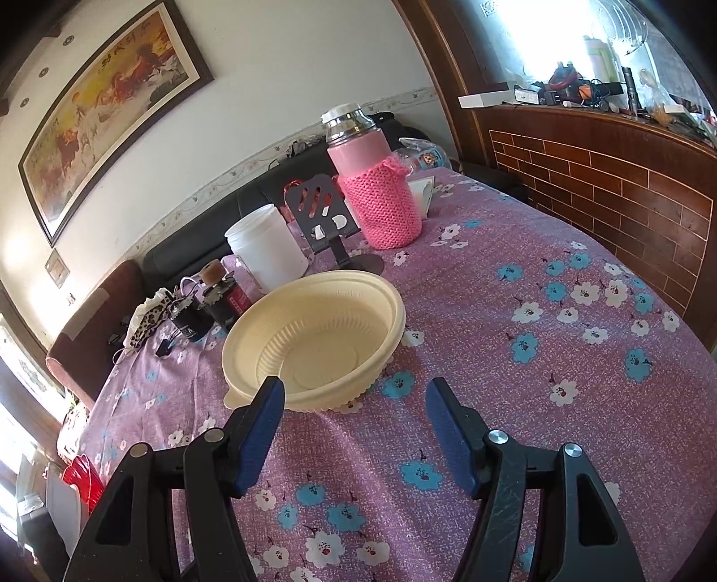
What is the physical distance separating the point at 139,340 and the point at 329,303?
51.6cm

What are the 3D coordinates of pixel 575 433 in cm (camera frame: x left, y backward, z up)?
(-13.0, -11.0, -7.3)

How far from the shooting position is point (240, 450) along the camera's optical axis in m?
0.069

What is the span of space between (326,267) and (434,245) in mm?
148

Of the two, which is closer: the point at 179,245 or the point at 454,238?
the point at 454,238

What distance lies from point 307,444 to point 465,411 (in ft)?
0.444

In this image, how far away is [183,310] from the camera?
355mm

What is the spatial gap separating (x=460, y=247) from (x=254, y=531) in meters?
0.320

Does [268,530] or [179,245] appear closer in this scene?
[268,530]

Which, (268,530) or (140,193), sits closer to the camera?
(268,530)

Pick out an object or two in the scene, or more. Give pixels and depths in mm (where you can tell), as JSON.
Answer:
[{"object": "cream ribbed bowl", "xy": [313, 340], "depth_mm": 253}, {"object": "brick-pattern counter", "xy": [627, 188]}, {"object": "dark phone stand", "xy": [322, 215], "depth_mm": 291}, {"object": "white jar", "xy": [269, 250], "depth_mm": 337}, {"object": "pink knit-covered flask", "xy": [376, 188], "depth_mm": 279}]

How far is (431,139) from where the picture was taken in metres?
1.405

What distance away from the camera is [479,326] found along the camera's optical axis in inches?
7.80

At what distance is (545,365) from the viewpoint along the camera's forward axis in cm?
15.0

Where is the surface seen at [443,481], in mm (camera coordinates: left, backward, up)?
(-51, -127, -98)

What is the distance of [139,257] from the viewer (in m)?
1.478

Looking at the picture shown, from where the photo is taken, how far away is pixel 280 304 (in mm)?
251

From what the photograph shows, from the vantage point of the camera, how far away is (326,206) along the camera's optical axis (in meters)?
0.289
